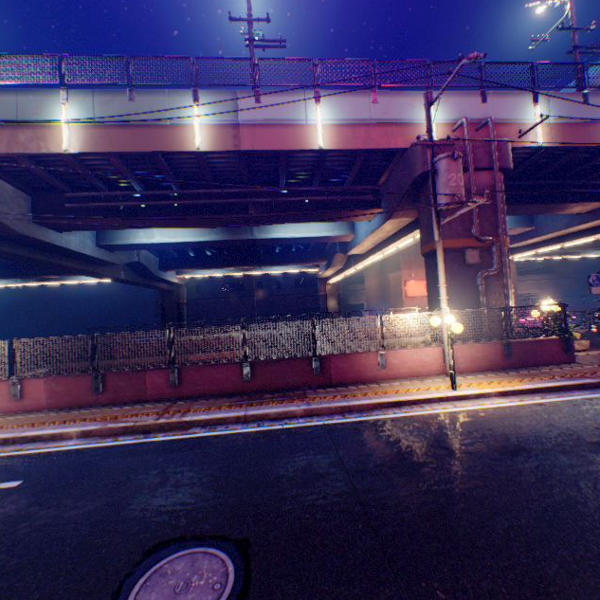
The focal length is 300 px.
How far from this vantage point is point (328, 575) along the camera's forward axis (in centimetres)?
318

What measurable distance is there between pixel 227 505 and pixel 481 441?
4.88 m

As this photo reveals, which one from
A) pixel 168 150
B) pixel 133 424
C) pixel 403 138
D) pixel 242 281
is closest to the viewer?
pixel 133 424

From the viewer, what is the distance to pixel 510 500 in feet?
13.7

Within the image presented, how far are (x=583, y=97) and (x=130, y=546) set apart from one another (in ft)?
72.6

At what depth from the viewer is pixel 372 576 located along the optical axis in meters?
3.13

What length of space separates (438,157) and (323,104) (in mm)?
6057

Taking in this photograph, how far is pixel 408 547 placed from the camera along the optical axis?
3481 mm

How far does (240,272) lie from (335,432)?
106 feet

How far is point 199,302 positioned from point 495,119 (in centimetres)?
4768

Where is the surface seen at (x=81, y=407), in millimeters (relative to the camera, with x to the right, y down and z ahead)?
(-6736, 3310, 9414)

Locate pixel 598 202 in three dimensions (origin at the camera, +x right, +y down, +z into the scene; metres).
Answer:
(17.55, -5.74, 17.73)

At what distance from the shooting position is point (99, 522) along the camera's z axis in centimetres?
428

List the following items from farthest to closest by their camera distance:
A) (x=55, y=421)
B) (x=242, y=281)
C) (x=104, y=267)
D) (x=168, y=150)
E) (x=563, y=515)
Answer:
(x=242, y=281)
(x=104, y=267)
(x=168, y=150)
(x=55, y=421)
(x=563, y=515)

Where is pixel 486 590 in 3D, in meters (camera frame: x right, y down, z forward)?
(1.79, 2.78, 2.91)

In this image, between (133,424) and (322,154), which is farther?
(322,154)

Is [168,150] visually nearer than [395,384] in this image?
No

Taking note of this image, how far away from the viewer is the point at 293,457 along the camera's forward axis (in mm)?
5814

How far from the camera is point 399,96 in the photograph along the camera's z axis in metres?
13.2

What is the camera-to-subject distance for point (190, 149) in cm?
1234

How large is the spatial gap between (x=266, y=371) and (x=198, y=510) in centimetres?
571

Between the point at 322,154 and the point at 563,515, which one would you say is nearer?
the point at 563,515

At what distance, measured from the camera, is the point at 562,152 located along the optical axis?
1482 cm
